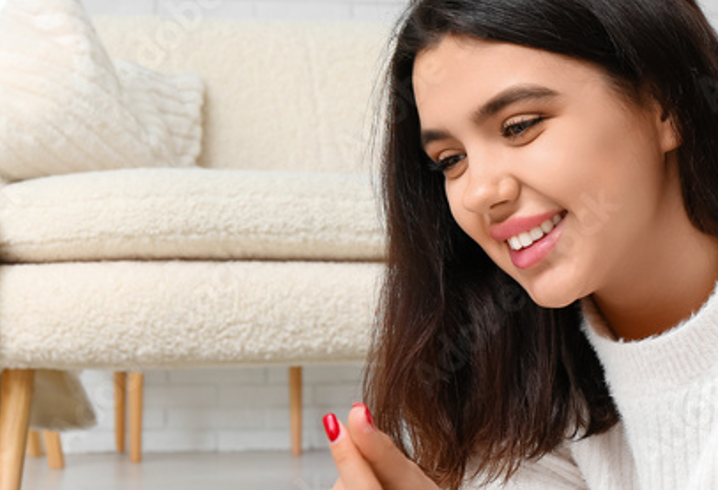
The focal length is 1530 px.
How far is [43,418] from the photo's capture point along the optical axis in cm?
243

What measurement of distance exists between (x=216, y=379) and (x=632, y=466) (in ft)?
10.0

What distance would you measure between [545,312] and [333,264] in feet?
3.29

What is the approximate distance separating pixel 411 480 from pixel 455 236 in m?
0.37

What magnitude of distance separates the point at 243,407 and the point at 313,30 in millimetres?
1368

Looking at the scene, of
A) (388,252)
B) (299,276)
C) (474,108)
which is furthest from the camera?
(299,276)

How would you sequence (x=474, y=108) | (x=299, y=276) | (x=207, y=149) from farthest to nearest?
(x=207, y=149) → (x=299, y=276) → (x=474, y=108)

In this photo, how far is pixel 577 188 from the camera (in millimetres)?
931

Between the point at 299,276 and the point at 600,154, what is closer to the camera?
the point at 600,154

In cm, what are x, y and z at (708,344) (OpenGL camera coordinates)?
(23, -7, -101)

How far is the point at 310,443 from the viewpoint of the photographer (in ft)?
13.7

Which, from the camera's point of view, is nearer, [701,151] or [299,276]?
[701,151]

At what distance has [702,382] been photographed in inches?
39.8

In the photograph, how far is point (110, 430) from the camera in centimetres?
405

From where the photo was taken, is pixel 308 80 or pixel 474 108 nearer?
pixel 474 108

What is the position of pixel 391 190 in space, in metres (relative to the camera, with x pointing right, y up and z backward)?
(0.02, 0.04, -1.09)

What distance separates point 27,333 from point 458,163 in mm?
1109

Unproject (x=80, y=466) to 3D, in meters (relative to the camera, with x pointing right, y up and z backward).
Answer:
(-0.66, -0.52, -3.59)

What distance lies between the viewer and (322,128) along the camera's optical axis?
9.75 ft

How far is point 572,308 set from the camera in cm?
110

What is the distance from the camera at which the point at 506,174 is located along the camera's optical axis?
93 centimetres

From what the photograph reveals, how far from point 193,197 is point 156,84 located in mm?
781

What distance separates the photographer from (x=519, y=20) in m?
0.94
